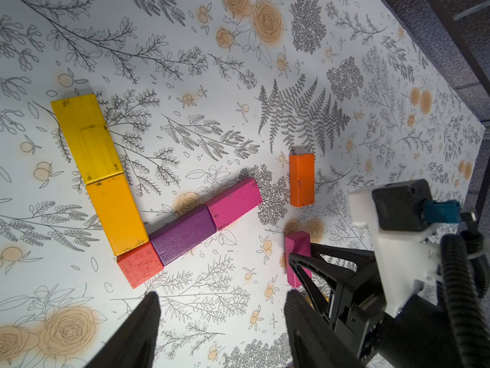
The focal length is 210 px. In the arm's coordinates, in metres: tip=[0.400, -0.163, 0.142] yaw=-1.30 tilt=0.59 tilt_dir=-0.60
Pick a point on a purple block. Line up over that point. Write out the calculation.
Purple block: at (182, 234)
Where the gripper would land: (167, 231)
Gap right in the image ~ 0.013 m
Gap up in the image ~ -0.005 m
Image right, in the arm's axes = (cos(yaw), sin(yaw)) = (cos(-1.30), sin(-1.30)) = (0.267, -0.964)
Image up, in the arm's axes = (-sin(yaw), cos(yaw)) = (0.964, 0.267)
Move = gap right * image right + gap up * image up = 0.013 * (0.267, -0.964) + (-0.005) * (0.964, 0.267) = (-0.001, -0.014) m
Goal = tip + move = (0.400, -0.163) + (-0.001, -0.014) = (0.399, -0.177) m
Distance to move = sqrt((-0.001)**2 + (-0.014)**2) = 0.014 m
Lined up already (within 0.02 m)? 0.014 < 0.02, so yes
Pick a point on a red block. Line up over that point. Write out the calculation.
Red block: at (140, 264)
Where the gripper would land: (167, 231)
Gap right in the image ~ -0.024 m
Gap up in the image ~ -0.024 m
Image right, in the arm's axes = (cos(yaw), sin(yaw)) = (cos(-1.30), sin(-1.30)) = (0.267, -0.964)
Image up, in the arm's axes = (-sin(yaw), cos(yaw)) = (0.964, 0.267)
Move = gap right * image right + gap up * image up = -0.024 * (0.267, -0.964) + (-0.024) * (0.964, 0.267) = (-0.030, 0.017) m
Goal = tip + move = (0.400, -0.163) + (-0.030, 0.017) = (0.370, -0.146) m
Distance to move = sqrt((-0.030)**2 + 0.017**2) = 0.034 m
Lined up already (within 0.02 m)? 0.034 >= 0.02, so no
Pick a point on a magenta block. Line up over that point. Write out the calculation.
Magenta block: at (233, 203)
Where the gripper would land: (167, 231)
Gap right in the image ~ 0.068 m
Gap up in the image ~ 0.018 m
Image right, in the arm's axes = (cos(yaw), sin(yaw)) = (cos(-1.30), sin(-1.30)) = (0.267, -0.964)
Image up, in the arm's axes = (-sin(yaw), cos(yaw)) = (0.964, 0.267)
Move = gap right * image right + gap up * image up = 0.068 * (0.267, -0.964) + 0.018 * (0.964, 0.267) = (0.036, -0.061) m
Goal = tip + move = (0.400, -0.163) + (0.036, -0.061) = (0.436, -0.224) m
Distance to move = sqrt(0.036**2 + (-0.061)**2) = 0.071 m
Lined up already (within 0.02 m)? 0.071 >= 0.02, so no
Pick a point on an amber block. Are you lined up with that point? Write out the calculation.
Amber block: at (116, 214)
Where the gripper would land: (167, 231)
Gap right in the image ~ -0.040 m
Gap up in the image ~ 0.019 m
Image right, in the arm's axes = (cos(yaw), sin(yaw)) = (cos(-1.30), sin(-1.30)) = (0.267, -0.964)
Image up, in the arm's axes = (-sin(yaw), cos(yaw)) = (0.964, 0.267)
Move = gap right * image right + gap up * image up = -0.040 * (0.267, -0.964) + 0.019 * (0.964, 0.267) = (0.008, 0.044) m
Goal = tip + move = (0.400, -0.163) + (0.008, 0.044) = (0.408, -0.119) m
Distance to move = sqrt(0.008**2 + 0.044**2) = 0.045 m
Lined up (within 0.02 m)? 0.045 >= 0.02, so no
